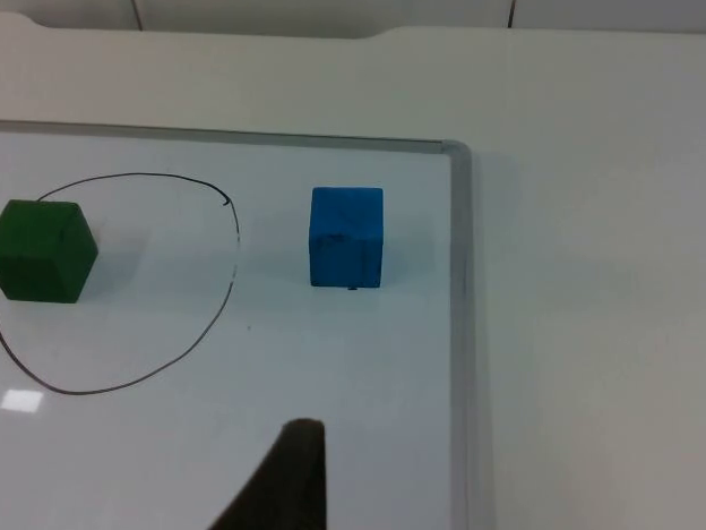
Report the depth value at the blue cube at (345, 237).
0.446 metres

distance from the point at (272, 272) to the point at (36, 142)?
0.263 metres

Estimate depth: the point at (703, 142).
0.590 metres

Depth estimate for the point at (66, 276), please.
0.461 metres

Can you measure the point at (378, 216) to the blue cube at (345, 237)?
0.028 metres

